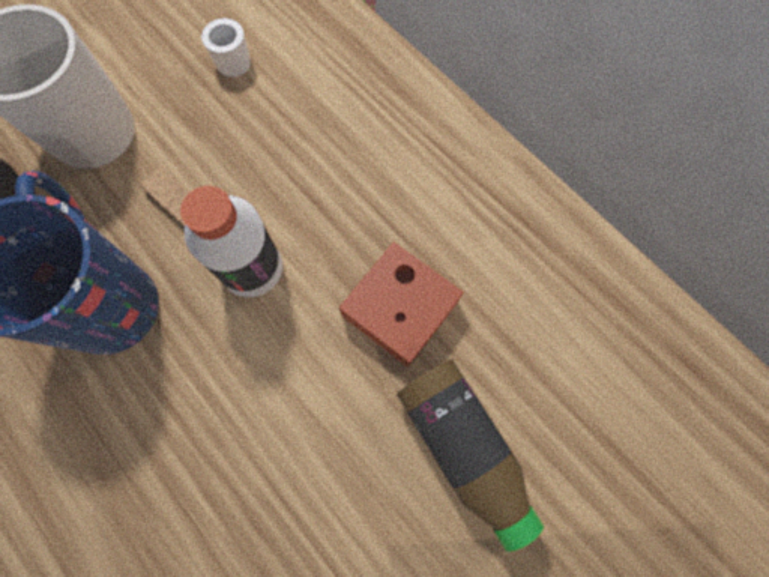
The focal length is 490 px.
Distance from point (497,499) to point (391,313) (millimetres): 139 millimeters
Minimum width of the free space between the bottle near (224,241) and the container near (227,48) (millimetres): 157 millimeters
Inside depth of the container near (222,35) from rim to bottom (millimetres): 25 millimeters
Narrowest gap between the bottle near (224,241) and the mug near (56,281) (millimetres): 45 millimeters
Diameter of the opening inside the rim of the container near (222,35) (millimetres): 25 millimeters
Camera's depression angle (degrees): 73°
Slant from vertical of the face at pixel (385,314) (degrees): 90°
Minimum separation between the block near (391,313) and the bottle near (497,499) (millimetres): 13 millimeters
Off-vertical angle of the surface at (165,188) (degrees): 90°
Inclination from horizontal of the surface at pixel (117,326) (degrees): 87°
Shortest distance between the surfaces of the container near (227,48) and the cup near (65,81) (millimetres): 81 millimeters
